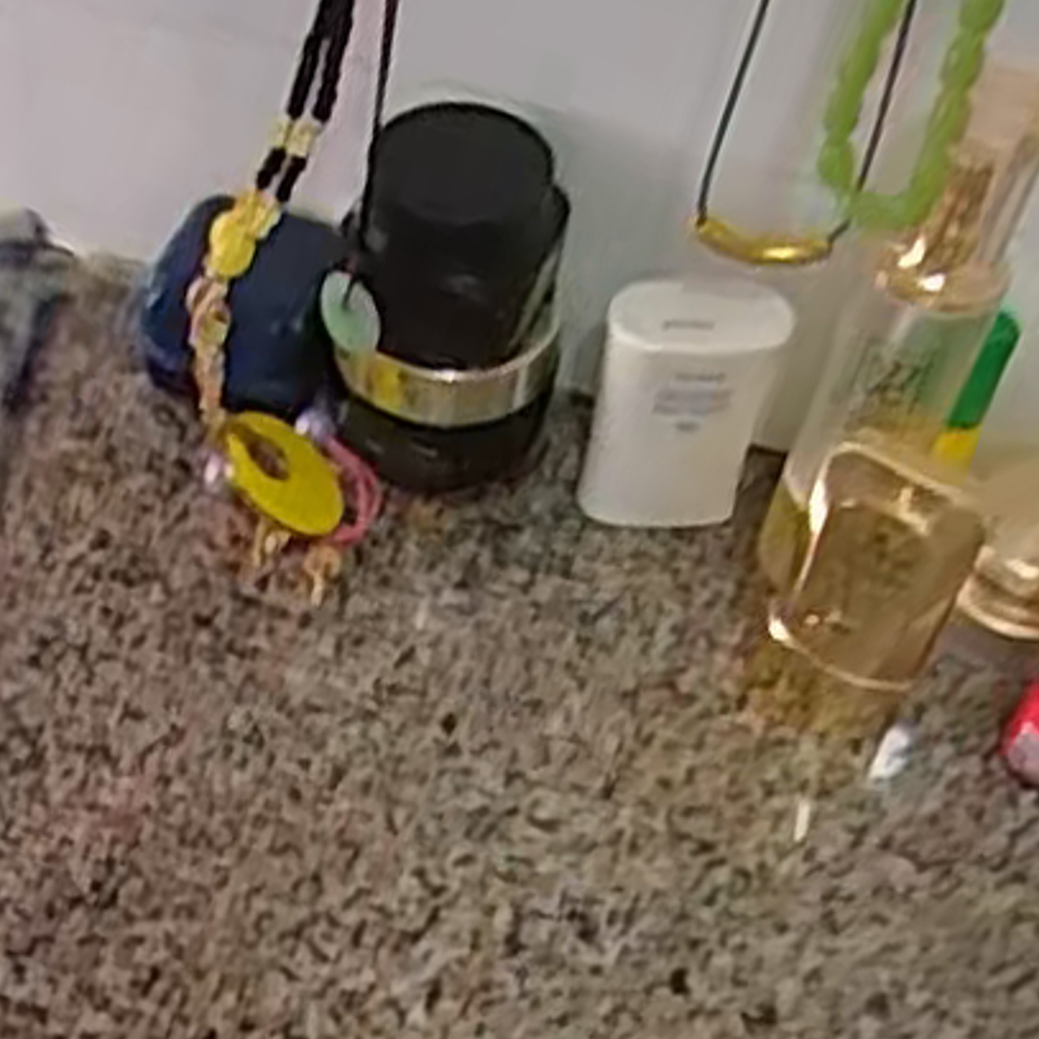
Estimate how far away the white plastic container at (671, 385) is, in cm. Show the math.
Endpoints: (710, 272), (666, 530)
Real size: about 8.9 cm
Size in the image = sqrt((710 - 666)^2 + (530 - 272)^2) = 262 px
Focal length: about 1750 px
Depth = focal length * real size / size in the image = 1750 * 8.9 / 262 = 59.4 cm
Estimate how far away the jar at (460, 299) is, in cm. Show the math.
Endpoints: (458, 101), (425, 497)
Real size: about 13.5 cm
Size in the image = sqrt((458 - 425)^2 + (497 - 101)^2) = 397 px
Depth = focal length * real size / size in the image = 1750 * 13.5 / 397 = 59.5 cm
